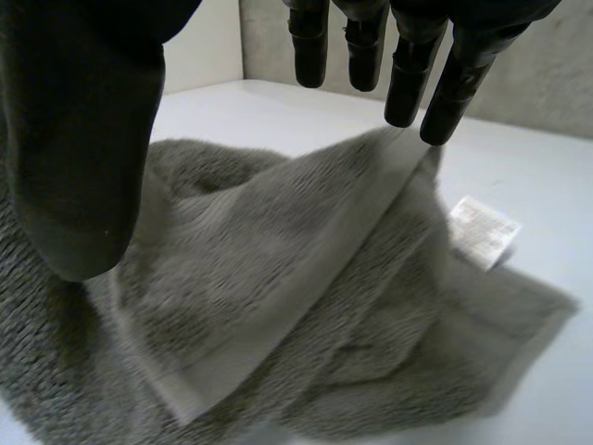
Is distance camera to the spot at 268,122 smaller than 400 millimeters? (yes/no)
no
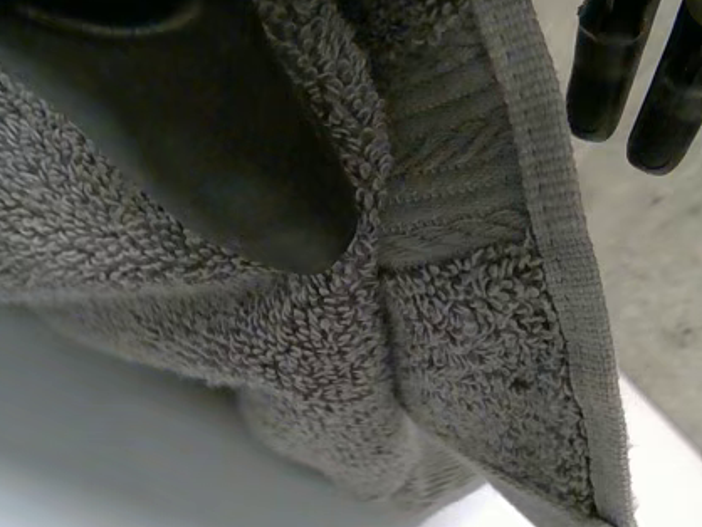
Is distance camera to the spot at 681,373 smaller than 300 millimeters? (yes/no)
no
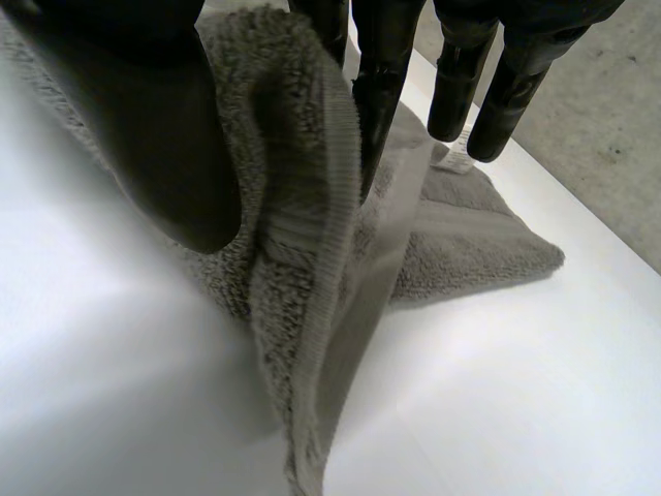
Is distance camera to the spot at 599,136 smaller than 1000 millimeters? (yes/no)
yes
